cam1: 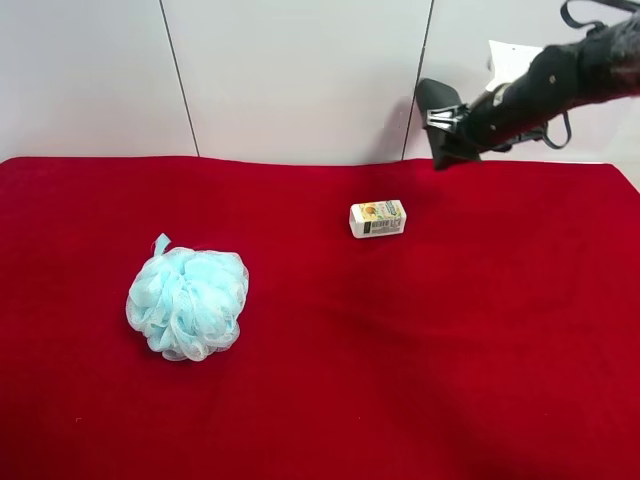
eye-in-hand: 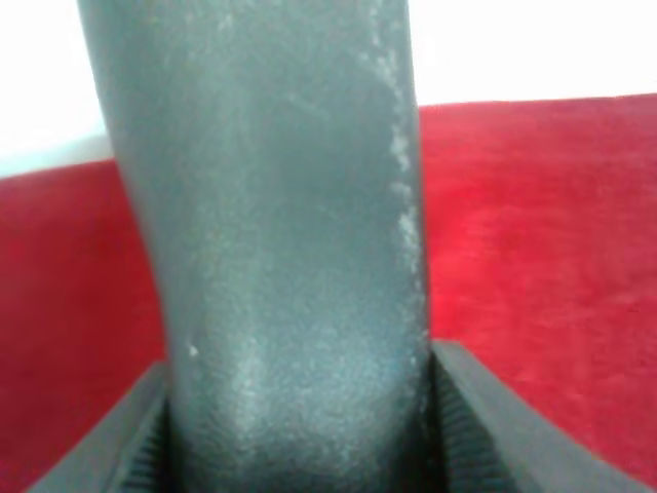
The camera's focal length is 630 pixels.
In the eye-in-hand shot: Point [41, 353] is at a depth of twenty-five centimetres.
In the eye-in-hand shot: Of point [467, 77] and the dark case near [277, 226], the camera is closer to the dark case near [277, 226].
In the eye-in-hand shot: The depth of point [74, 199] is twenty-seven centimetres.
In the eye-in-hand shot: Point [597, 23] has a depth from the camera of twenty-six centimetres.
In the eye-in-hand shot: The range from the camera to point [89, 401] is twenty-four centimetres.
